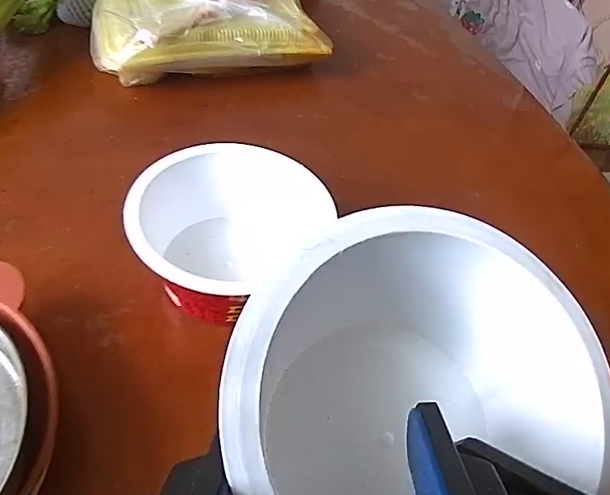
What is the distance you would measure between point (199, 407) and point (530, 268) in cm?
17.2

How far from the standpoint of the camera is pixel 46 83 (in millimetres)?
403

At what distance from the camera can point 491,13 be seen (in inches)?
47.01

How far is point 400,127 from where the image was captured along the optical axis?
1.425ft

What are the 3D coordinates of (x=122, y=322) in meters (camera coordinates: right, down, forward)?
(-0.100, 0.039, 0.259)

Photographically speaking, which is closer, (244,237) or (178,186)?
(178,186)

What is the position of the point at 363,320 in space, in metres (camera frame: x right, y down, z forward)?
(0.017, 0.022, 0.149)

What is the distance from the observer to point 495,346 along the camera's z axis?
146mm

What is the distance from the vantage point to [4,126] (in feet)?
1.165

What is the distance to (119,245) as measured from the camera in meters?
0.294

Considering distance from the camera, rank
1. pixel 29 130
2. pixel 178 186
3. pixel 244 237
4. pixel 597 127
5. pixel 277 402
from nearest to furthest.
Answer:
1. pixel 277 402
2. pixel 178 186
3. pixel 244 237
4. pixel 29 130
5. pixel 597 127

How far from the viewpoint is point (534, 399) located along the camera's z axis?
5.30 inches

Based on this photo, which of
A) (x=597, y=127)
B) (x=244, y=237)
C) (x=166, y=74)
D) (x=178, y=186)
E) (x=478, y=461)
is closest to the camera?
(x=478, y=461)

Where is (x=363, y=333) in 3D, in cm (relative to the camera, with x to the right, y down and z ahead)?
(1.8, 2.6, 15.0)

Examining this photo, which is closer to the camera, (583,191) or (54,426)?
(54,426)

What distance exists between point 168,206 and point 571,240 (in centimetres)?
31.4

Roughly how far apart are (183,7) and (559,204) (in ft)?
1.238

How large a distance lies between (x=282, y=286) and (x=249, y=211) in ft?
0.650

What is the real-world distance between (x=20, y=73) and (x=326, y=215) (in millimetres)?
357

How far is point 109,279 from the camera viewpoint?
0.276m

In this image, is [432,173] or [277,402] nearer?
[277,402]

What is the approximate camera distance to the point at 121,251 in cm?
29.1

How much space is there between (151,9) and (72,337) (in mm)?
298
